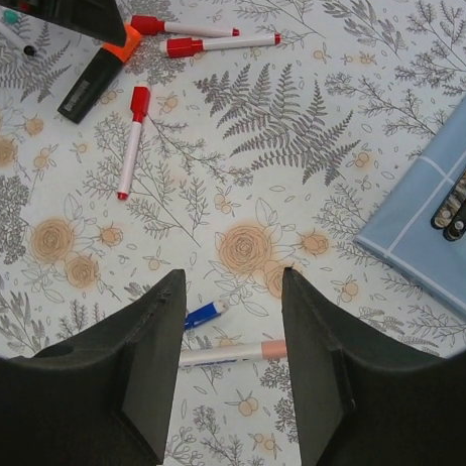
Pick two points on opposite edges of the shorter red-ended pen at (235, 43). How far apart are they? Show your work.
Real size ~ 11.3 cm
Endpoints: (160, 49), (280, 40)
Size in pixels = sqrt((280 - 160)**2 + (49 - 40)**2) = 120 px
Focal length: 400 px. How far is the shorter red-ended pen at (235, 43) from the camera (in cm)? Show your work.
Distance from the camera = focal length * real size / size in pixels = 400 * 11.3 / 120 = 37.7 cm
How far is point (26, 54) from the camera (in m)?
0.393
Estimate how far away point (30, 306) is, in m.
0.336
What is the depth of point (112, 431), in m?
0.066
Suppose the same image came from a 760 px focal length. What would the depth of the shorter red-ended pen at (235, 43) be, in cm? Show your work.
Distance from the camera = focal length * real size / size in pixels = 760 * 11.3 / 120 = 71.6 cm
